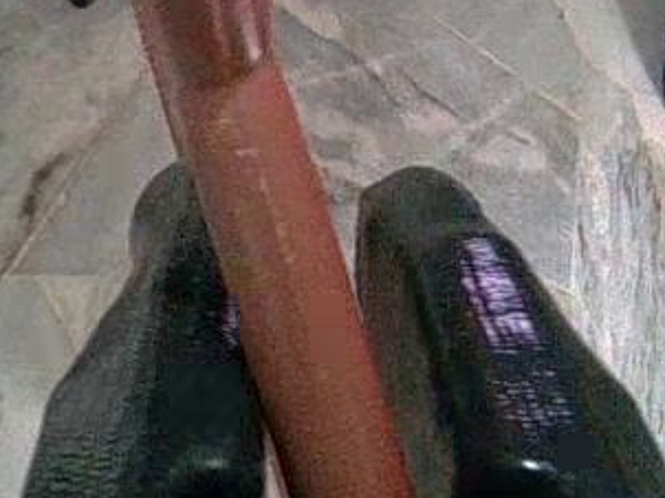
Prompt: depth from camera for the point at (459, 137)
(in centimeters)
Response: 135.6

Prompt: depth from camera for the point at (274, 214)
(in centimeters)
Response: 6.4

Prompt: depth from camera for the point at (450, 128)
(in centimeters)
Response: 134.6

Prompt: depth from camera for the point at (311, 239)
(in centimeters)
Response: 6.5

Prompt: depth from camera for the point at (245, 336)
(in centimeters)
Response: 6.5

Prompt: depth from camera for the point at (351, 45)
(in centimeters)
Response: 121.0

